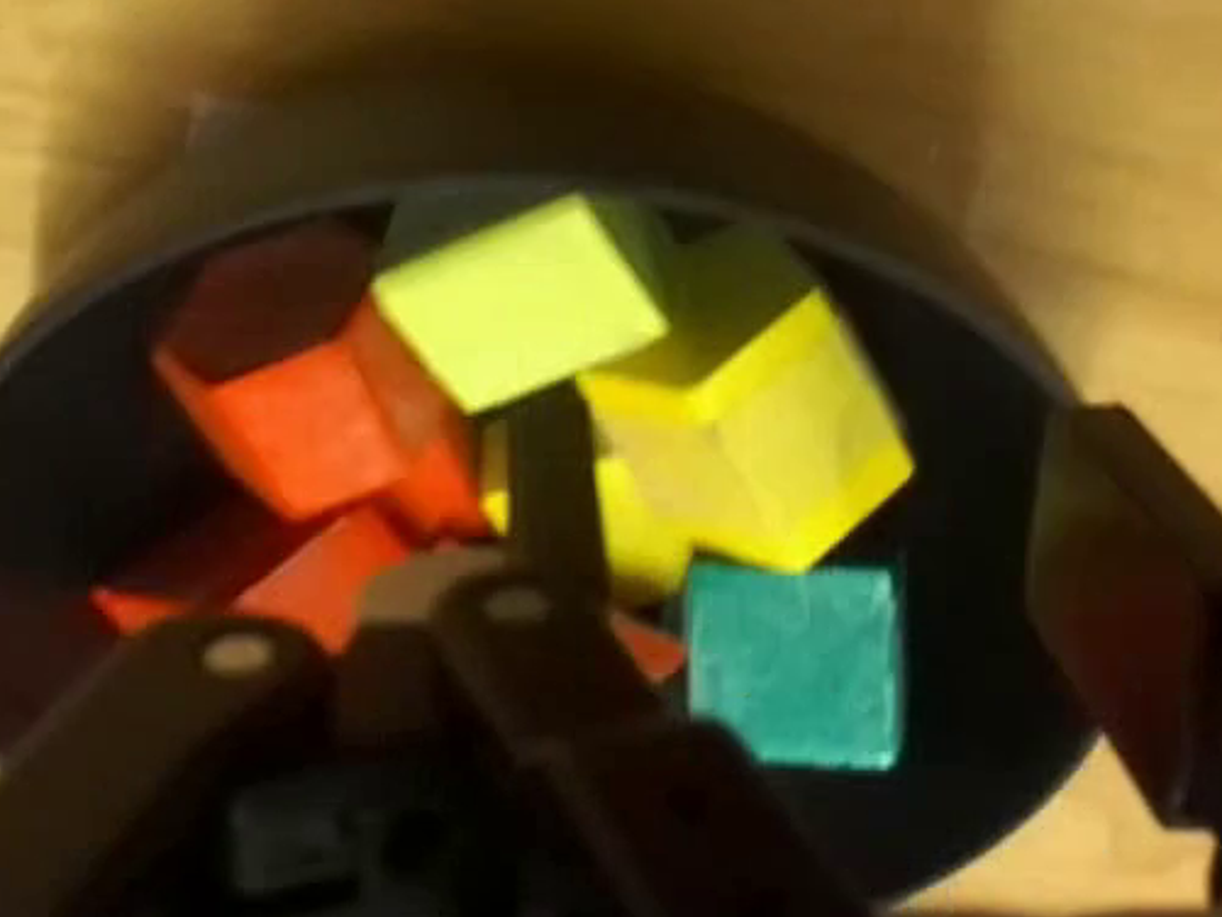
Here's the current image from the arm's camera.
After rotating the picture a whole turn, is the red block at (x=315, y=406) on the right or left of the yellow block at (x=740, y=413)? Format: JSON
Answer: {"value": "left"}
Right or left: which direction should I push the red block at (x=315, y=406) to close its gap with the photo's centre line? Format: JSON
Answer: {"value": "right"}
Which direction, left or right, would a camera pan that heads away from the round black bowl at (x=67, y=462)? Format: JSON
Answer: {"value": "right"}
